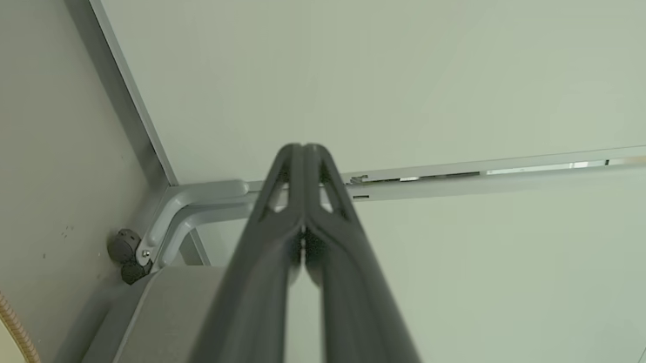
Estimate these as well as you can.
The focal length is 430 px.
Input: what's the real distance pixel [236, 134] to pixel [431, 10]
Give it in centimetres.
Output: ~45.4 centimetres.
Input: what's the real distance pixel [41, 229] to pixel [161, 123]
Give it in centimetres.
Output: ~32.4 centimetres.
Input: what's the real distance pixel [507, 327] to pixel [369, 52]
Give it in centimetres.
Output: ~88.1 centimetres.
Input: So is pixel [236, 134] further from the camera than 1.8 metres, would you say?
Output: No.
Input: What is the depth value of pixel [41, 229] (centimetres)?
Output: ~67.5 centimetres.
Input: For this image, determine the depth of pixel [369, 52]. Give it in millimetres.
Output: ~792 millimetres.
